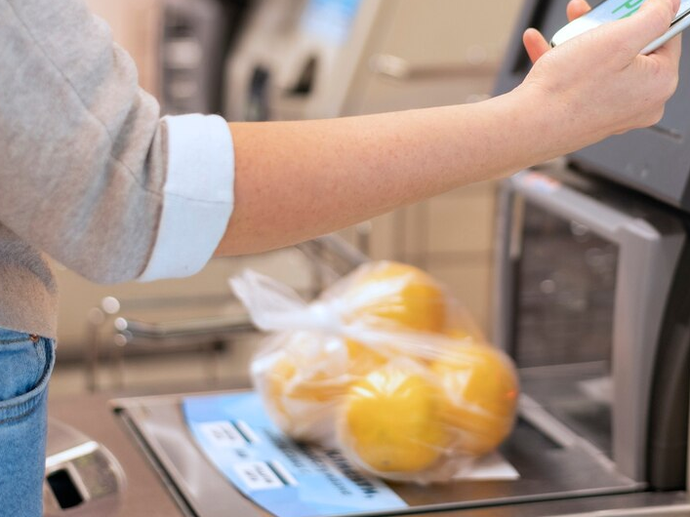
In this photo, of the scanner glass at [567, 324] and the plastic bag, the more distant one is the scanner glass.
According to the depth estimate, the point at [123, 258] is 3.8 feet from the camera.
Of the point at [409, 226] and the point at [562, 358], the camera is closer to the point at [562, 358].
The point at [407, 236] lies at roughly 7.5 feet from the camera.
